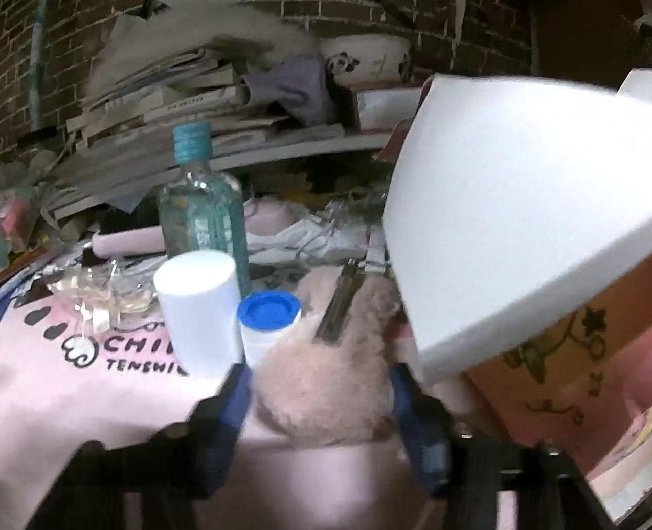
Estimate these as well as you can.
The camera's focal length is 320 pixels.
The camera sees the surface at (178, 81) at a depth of 31 centimeters.
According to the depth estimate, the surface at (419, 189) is 10 centimeters from the camera.
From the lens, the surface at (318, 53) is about 31 centimeters away.
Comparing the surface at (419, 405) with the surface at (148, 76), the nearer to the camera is the surface at (419, 405).
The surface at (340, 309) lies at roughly 13 centimeters from the camera.
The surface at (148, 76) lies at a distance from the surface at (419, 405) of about 40 centimeters.
